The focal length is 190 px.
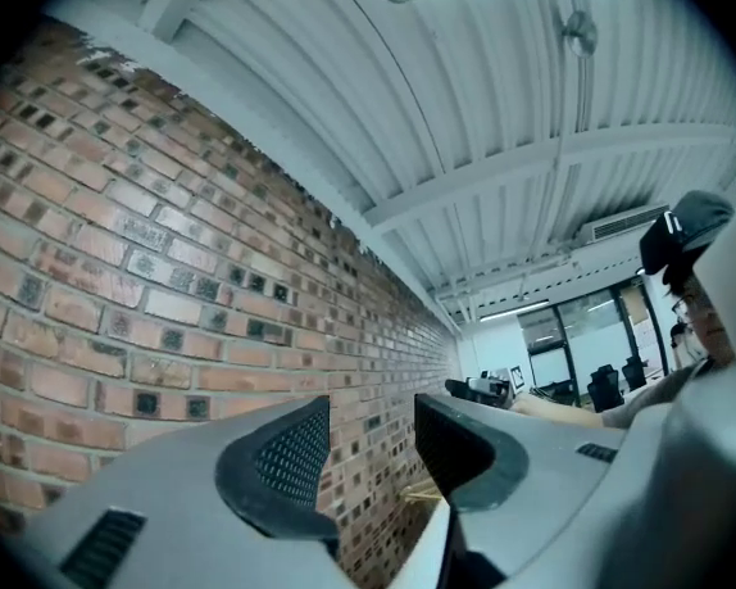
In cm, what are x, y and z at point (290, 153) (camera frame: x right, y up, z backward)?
(-34.6, 63.2, -73.0)

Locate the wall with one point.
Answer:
(119, 272)

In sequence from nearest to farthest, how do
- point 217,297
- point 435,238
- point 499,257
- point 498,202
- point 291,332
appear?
point 217,297
point 291,332
point 498,202
point 435,238
point 499,257

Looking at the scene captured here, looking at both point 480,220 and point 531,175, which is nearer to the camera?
point 531,175

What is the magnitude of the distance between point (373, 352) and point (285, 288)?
0.514 m

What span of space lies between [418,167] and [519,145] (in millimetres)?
742

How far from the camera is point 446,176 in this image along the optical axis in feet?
3.843

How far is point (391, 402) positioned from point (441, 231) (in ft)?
5.077

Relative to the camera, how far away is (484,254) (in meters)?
2.077

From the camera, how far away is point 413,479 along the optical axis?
0.816 m

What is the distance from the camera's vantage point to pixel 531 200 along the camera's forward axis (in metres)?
1.333

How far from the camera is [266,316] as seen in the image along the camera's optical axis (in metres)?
0.467

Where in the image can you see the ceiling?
(477, 105)

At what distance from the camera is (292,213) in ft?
2.164

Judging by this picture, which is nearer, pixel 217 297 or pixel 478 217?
pixel 217 297

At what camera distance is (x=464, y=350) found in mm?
3627

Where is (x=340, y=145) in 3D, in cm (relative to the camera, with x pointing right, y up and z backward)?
(-16.6, 88.7, -99.5)

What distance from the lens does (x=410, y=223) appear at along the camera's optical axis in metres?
1.636

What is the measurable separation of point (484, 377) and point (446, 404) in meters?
0.456
